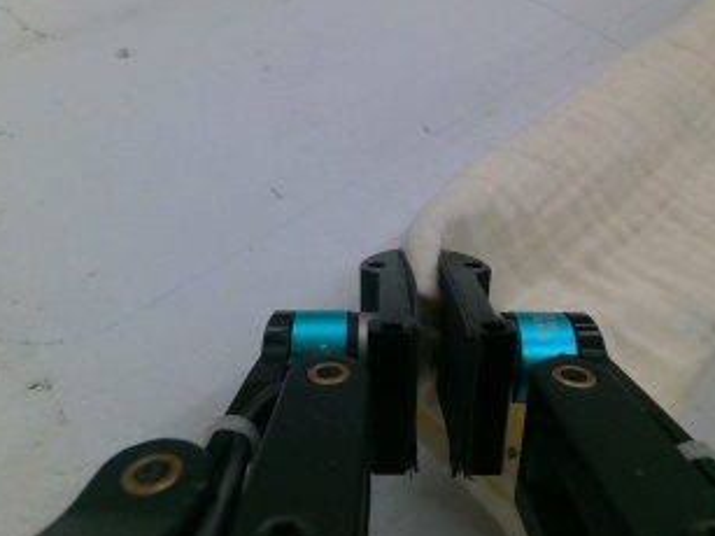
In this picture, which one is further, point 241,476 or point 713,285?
point 713,285

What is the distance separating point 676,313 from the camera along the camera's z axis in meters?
0.127

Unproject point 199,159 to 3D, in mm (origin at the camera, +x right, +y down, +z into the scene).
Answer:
(-54, -37, 174)

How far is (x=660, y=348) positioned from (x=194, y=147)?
15.5 centimetres

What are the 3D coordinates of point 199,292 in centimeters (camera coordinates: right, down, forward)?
(-4.4, 0.7, 14.2)

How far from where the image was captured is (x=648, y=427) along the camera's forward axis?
5.9 centimetres

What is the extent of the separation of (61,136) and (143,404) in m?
0.108

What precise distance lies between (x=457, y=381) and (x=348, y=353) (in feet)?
0.061

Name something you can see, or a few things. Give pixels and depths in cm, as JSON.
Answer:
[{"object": "cloth", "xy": [632, 189], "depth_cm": 16.1}]

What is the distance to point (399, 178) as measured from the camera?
17.5 centimetres

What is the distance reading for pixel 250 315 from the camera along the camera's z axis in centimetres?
13.9

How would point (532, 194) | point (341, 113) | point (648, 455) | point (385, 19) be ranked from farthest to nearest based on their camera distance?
point (385, 19), point (341, 113), point (532, 194), point (648, 455)

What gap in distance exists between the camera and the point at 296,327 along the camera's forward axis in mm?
86

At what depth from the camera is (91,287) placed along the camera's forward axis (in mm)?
141

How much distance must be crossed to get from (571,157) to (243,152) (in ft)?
0.362

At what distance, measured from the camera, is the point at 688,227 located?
0.158 meters

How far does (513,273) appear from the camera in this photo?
13.2cm

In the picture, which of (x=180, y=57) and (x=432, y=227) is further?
(x=180, y=57)
